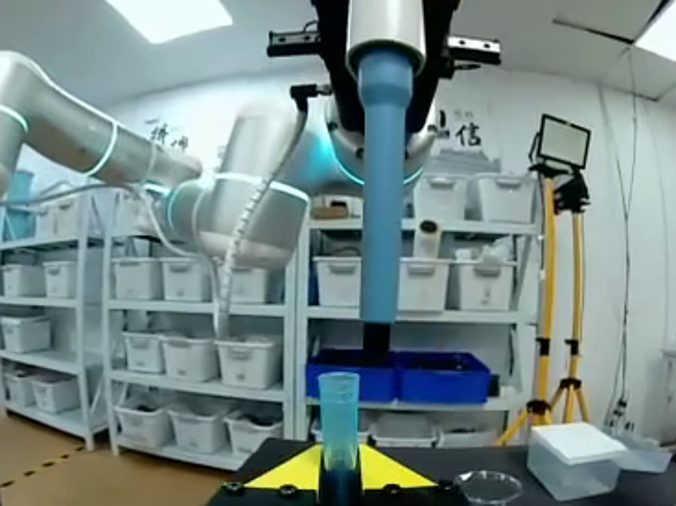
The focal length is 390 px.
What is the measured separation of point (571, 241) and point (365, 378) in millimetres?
1536

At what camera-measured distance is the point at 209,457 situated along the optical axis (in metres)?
1.812

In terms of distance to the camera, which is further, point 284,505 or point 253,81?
point 253,81

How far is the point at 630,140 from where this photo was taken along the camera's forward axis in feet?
7.074

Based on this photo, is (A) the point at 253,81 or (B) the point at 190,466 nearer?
(B) the point at 190,466

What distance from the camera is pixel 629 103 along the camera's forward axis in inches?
86.01

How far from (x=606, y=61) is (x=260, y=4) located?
2227 mm

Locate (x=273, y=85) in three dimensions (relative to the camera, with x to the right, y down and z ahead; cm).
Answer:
(-45.2, -120.3, 256.4)

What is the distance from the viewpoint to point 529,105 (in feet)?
7.525

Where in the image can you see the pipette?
(385, 63)

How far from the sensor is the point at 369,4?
0.105 meters

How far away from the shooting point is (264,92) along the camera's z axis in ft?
8.422

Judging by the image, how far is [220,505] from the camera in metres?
0.071

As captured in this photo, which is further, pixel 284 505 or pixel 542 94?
pixel 542 94

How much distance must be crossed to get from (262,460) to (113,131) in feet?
1.853

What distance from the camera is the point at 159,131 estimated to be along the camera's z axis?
265.7 cm

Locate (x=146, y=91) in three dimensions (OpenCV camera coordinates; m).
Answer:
(-1.540, -1.373, 2.709)

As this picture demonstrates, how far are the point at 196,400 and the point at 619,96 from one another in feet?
11.958
